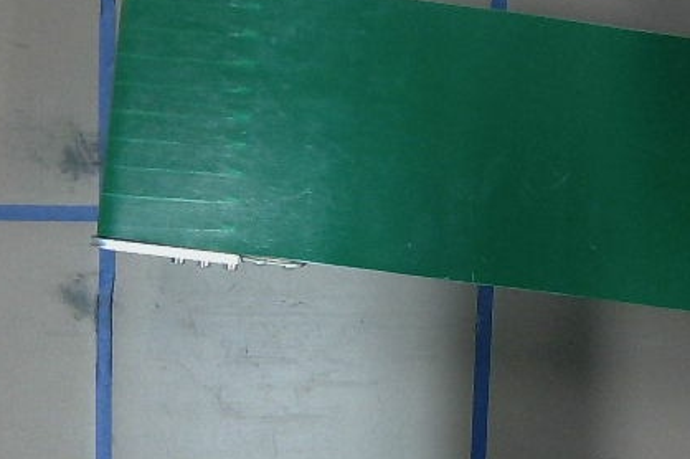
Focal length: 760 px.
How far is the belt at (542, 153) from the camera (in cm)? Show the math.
Real size ≈ 14.9 cm
Edges: (525, 288), (559, 21)
Size in the image = √((559 - 525)² + (288 - 21)²) = 269 px
Distance from the camera = focal length × real size / size in the image = 760 × 14.9 / 269 = 42.1 cm
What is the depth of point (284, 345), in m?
0.49
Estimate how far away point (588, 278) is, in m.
0.43
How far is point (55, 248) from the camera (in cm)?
48.1
